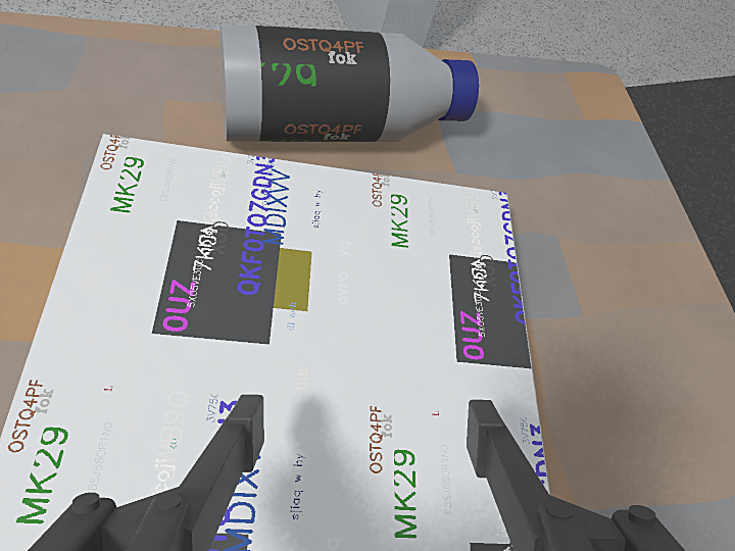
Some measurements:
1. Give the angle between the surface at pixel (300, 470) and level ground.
0°
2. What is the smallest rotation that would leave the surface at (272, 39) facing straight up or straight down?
1°
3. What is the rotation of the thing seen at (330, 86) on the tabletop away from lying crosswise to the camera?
11°
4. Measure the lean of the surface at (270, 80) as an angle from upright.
47°
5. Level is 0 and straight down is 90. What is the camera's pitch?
57°
